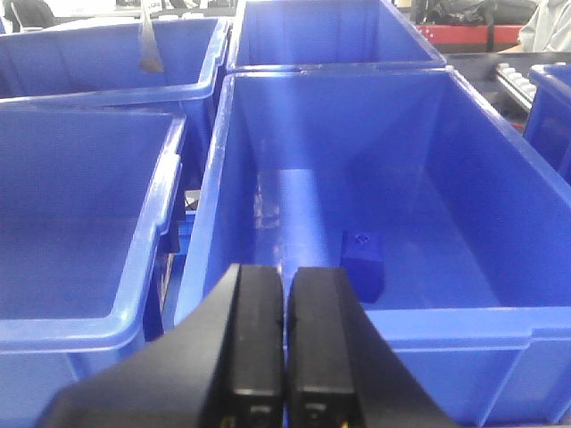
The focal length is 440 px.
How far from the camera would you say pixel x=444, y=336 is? 289 millimeters or so.
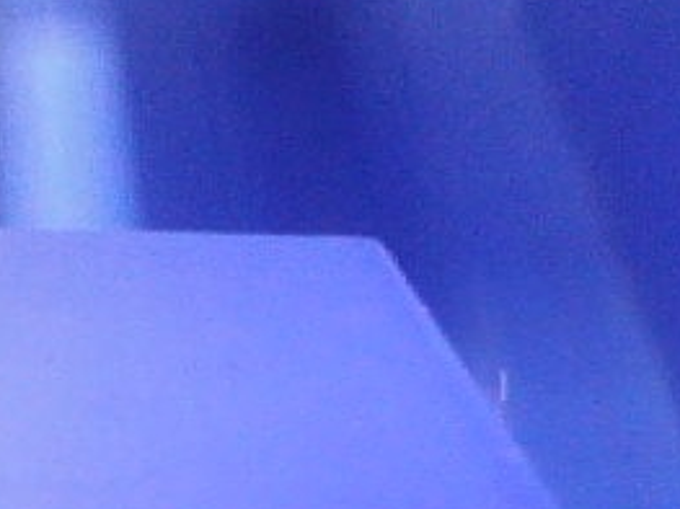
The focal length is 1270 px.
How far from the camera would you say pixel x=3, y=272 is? 110 millimeters or so.
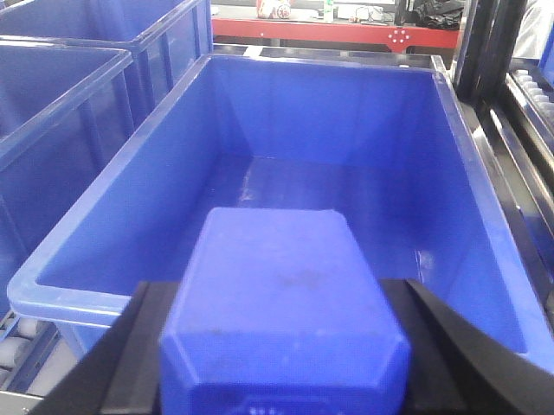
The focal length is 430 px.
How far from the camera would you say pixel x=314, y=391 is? 62 millimeters or so.
